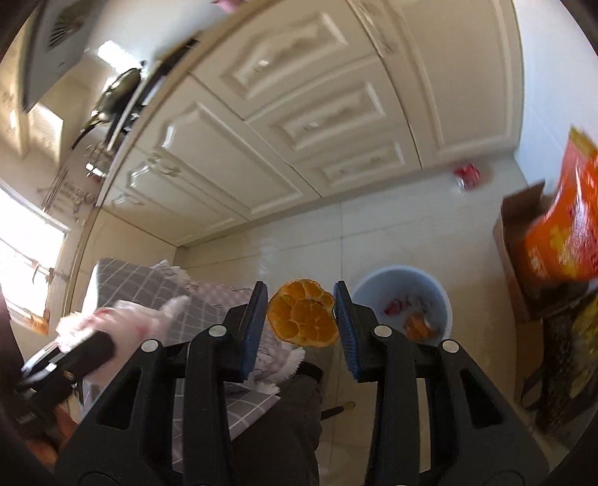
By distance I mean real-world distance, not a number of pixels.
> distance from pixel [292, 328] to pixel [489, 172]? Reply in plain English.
~895 millimetres
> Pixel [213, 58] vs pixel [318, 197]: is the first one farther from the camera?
No
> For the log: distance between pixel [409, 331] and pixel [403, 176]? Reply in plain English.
About 529 millimetres.
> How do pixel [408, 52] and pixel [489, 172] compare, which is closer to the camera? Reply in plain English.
That's pixel [408, 52].
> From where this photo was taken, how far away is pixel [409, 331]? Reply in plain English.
I'd say 561 millimetres.
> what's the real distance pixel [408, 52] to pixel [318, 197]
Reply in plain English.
They're about 639 millimetres apart.
